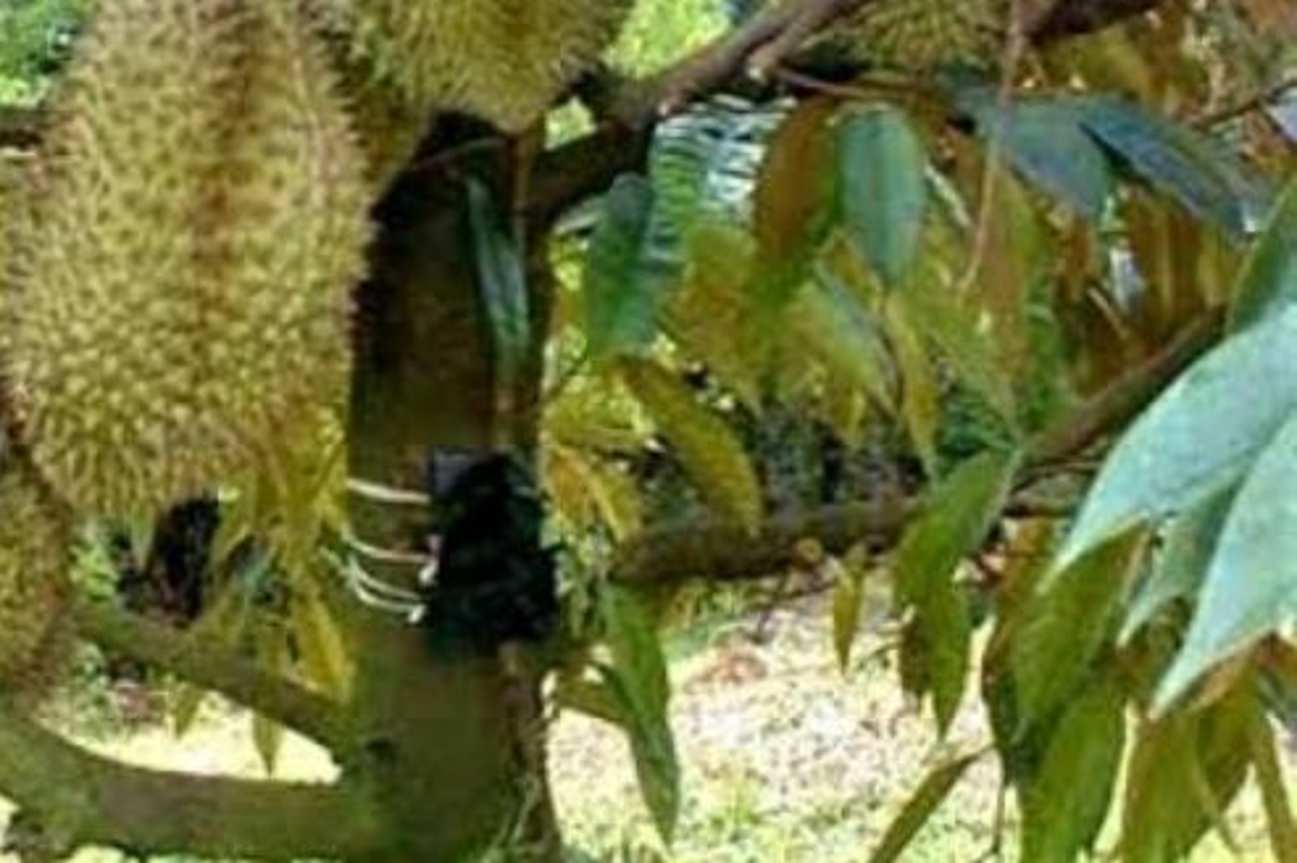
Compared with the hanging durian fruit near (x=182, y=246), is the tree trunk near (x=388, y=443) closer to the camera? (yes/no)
no
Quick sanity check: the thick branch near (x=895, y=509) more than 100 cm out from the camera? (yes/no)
yes
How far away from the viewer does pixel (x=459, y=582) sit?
275.5 cm
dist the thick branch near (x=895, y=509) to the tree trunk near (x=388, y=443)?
31.2 cm
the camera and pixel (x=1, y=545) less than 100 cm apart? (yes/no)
no
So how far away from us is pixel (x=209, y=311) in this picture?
233.1 cm
